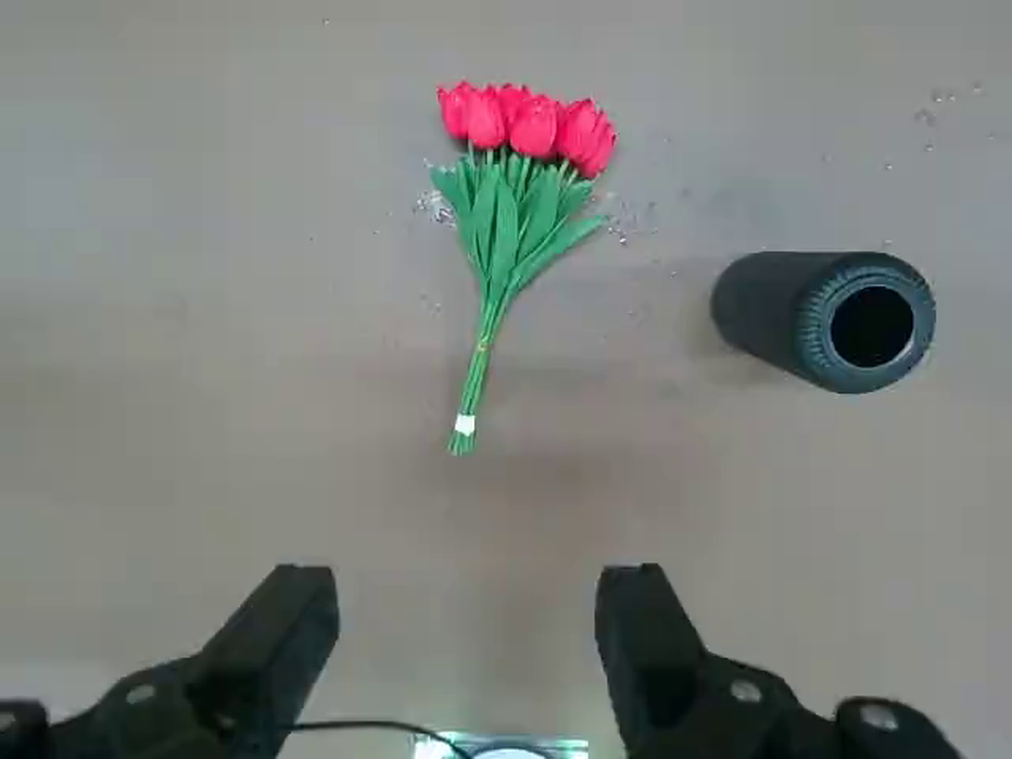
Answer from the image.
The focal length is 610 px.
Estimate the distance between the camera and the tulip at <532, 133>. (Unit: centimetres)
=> 52.1
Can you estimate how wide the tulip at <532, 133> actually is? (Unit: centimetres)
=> 3.8
